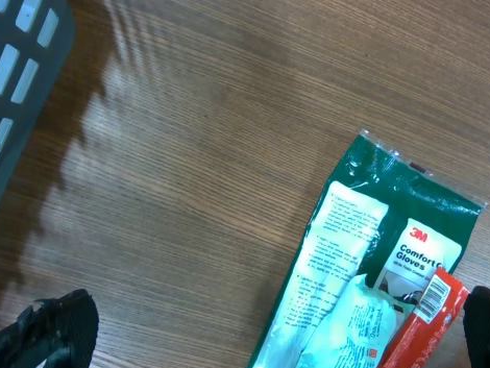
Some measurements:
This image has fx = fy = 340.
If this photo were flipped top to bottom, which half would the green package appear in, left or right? right
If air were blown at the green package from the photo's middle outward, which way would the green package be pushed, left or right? right
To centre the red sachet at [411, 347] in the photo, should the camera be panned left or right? right
